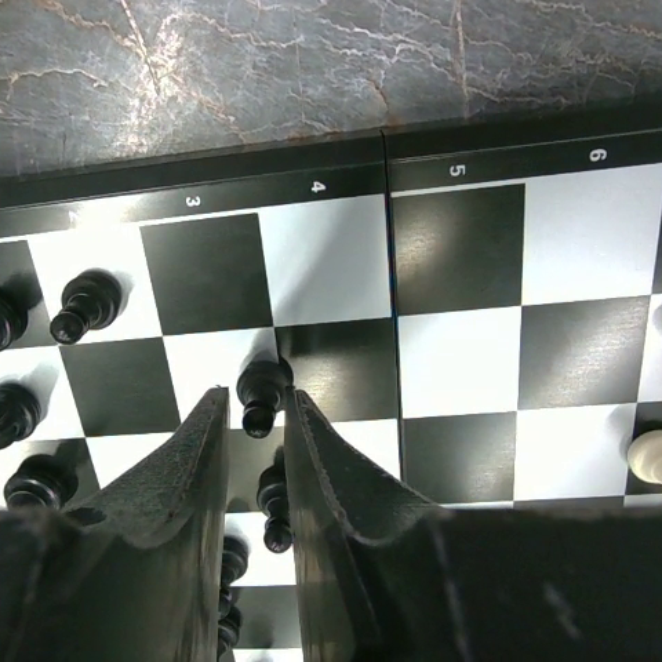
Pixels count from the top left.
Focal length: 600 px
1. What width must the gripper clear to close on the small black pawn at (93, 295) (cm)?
Approximately 1.5 cm
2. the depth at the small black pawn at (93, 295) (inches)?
Approximately 6.2 in
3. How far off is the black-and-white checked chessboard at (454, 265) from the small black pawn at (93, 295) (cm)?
Approximately 9.4 cm
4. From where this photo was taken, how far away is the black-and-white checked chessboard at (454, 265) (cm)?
Approximately 15.1 cm
